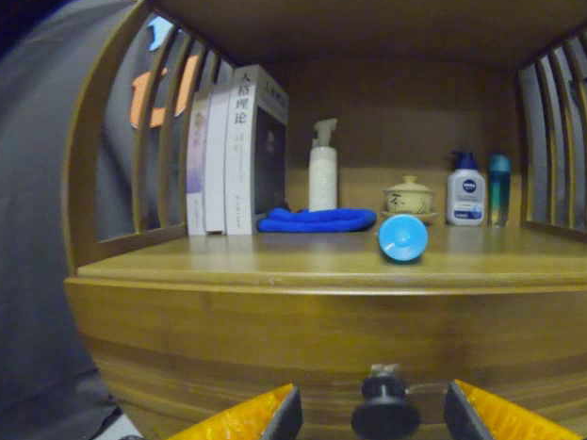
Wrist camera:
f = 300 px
Report the depth value at pixel (235, 174). Measure in centimetres. about 38.1 cm
Report the depth value at pixel (436, 139). Measure in centimetres. about 45.7 cm
Report the depth value at pixel (197, 393). Measure in centimetres. about 18.1 cm
